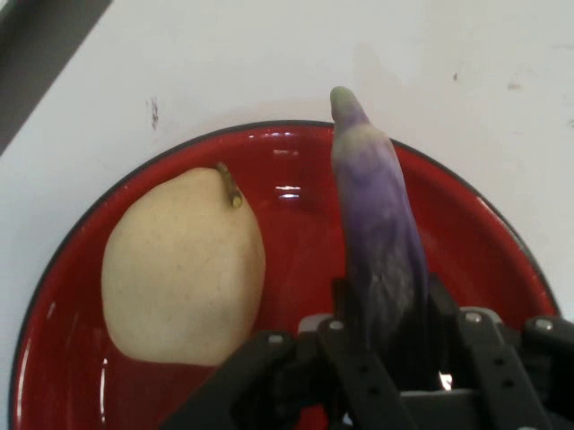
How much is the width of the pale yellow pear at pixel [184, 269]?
6.8 centimeters
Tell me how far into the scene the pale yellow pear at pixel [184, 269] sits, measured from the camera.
21.7 centimeters
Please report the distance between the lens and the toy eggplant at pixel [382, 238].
16.0 centimeters
